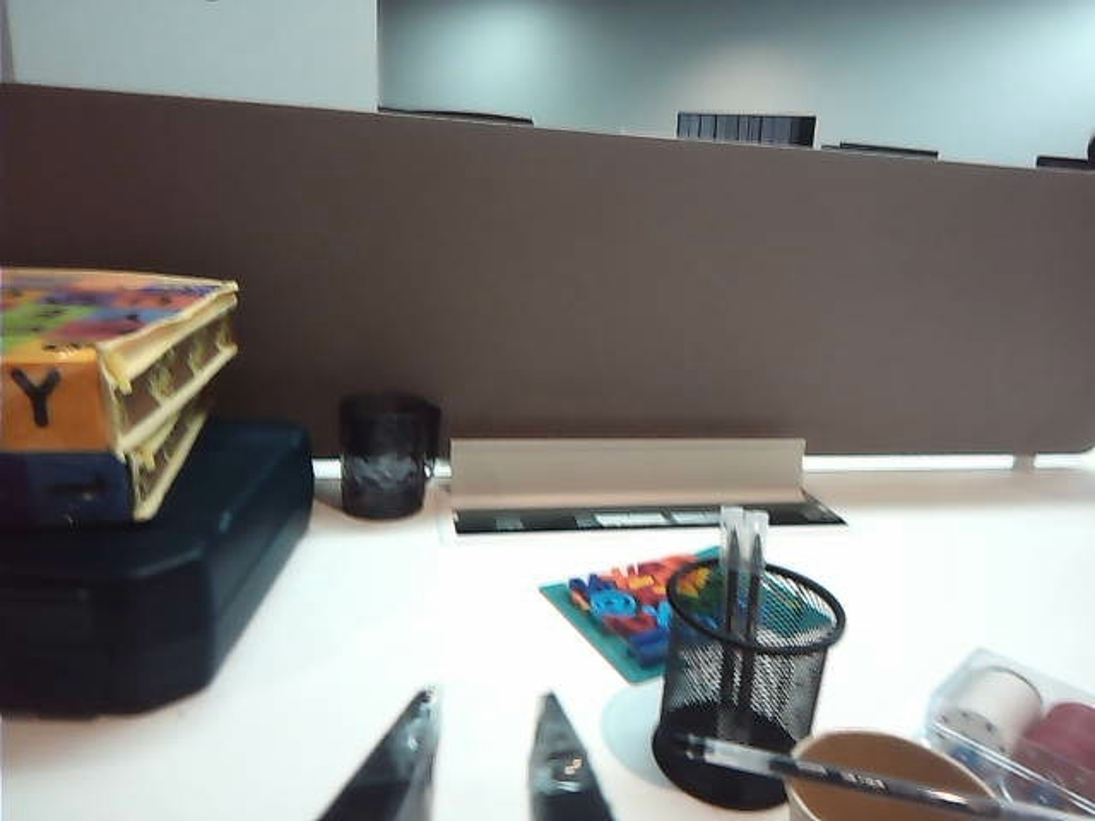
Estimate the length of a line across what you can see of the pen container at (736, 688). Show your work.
True span ~ 7.7 cm
Edge pixels: (664, 678), (817, 693)
Span in the image = sqrt((817 - 664)**2 + (693 - 678)**2) = 154 px
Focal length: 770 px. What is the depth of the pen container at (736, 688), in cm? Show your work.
Distance from the camera = focal length * true span / span in the image = 770 * 7.7 / 154 = 38.5 cm
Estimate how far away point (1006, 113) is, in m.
4.625
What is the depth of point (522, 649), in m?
0.512
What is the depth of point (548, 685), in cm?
47.8
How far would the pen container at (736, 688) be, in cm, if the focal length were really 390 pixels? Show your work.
Distance from the camera = focal length * true span / span in the image = 390 * 7.7 / 154 = 19.5 cm
